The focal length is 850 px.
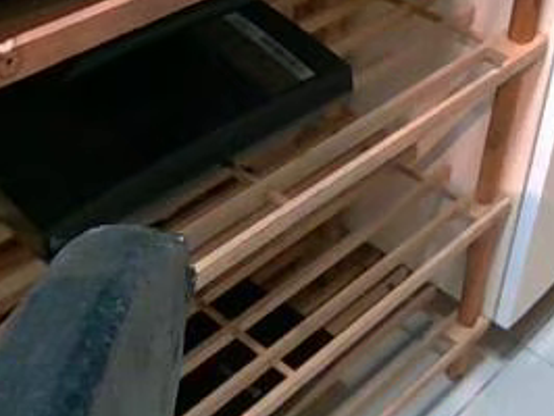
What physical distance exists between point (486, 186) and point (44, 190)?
1.489 feet

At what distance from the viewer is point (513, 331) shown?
1.039 m

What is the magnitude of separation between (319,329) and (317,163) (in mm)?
215

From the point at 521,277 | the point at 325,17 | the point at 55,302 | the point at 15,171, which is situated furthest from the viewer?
the point at 521,277

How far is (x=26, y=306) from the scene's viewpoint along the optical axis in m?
0.075

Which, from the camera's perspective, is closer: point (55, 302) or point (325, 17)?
point (55, 302)

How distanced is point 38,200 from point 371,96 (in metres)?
0.291

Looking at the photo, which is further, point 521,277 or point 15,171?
point 521,277

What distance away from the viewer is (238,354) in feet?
2.382

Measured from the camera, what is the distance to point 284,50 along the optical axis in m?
0.629

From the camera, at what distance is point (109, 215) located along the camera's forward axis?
525 mm

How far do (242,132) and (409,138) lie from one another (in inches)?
5.28

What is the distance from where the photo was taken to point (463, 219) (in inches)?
32.79

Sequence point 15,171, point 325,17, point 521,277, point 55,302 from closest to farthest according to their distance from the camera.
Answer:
1. point 55,302
2. point 15,171
3. point 325,17
4. point 521,277

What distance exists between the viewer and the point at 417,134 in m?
0.638

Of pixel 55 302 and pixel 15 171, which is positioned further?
pixel 15 171

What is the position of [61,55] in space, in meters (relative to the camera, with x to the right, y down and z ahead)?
(-0.091, -0.066, 0.364)

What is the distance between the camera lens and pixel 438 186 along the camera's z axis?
0.818 metres

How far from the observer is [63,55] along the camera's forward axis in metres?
0.364

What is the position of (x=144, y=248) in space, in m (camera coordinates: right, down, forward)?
(-0.013, 0.004, 0.085)

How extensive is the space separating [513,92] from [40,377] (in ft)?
2.350

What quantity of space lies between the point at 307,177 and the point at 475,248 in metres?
0.313

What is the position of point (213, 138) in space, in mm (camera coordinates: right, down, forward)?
(-42, -47, 565)
